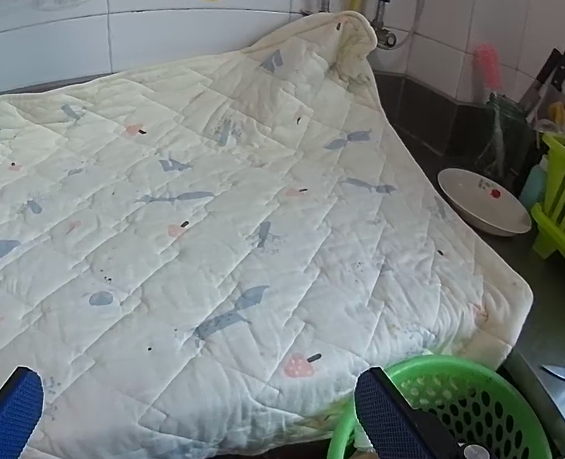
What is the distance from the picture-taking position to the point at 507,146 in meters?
0.720

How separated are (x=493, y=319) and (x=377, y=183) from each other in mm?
273

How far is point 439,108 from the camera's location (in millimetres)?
761

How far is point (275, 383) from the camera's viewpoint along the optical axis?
30.3 centimetres

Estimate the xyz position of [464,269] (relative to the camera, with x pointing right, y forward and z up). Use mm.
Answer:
(232, 453, -45)

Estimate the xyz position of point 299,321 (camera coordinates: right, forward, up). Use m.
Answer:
(0.018, 0.355, -0.084)

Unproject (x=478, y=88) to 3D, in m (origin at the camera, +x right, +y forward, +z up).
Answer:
(0.433, 0.725, 0.302)

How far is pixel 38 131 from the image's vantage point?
1.725ft

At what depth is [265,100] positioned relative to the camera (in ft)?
1.980

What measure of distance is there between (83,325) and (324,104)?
521mm

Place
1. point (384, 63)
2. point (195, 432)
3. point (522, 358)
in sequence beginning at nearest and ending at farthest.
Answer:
point (195, 432) < point (522, 358) < point (384, 63)

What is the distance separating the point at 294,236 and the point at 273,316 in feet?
0.412

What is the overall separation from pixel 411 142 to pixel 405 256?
0.441 metres

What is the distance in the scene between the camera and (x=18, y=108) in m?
0.490

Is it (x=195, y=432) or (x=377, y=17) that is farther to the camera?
(x=377, y=17)

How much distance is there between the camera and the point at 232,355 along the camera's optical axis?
0.311 m

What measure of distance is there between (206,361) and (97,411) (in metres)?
0.099

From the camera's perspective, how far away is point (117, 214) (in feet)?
1.442

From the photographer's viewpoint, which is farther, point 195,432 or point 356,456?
point 356,456

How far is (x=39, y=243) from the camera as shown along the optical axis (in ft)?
1.235

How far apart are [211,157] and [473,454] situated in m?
0.559

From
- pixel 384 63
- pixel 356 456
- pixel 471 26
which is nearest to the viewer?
pixel 356 456

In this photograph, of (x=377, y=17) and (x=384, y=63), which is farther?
(x=384, y=63)
